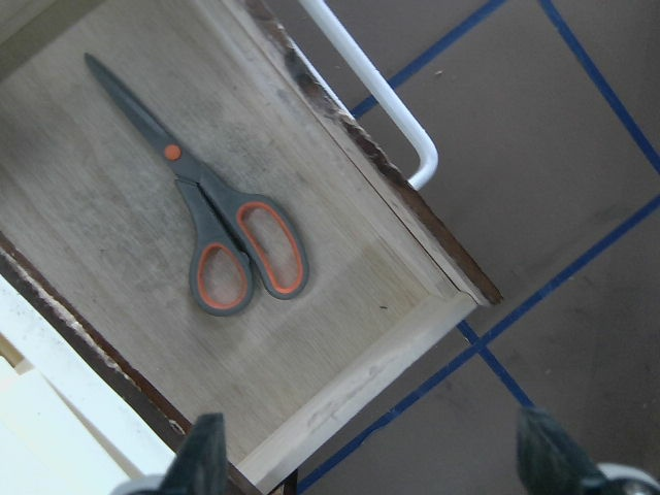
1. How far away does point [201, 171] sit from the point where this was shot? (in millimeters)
roughly 303 millimeters
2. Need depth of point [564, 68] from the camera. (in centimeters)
roughly 43.1 centimeters
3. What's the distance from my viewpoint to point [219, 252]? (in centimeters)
roughly 31.2 centimeters
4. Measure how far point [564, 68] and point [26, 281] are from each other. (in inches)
roughly 17.6 inches
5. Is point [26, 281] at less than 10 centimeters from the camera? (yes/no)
no
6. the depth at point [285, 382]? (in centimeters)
roughly 32.1 centimeters
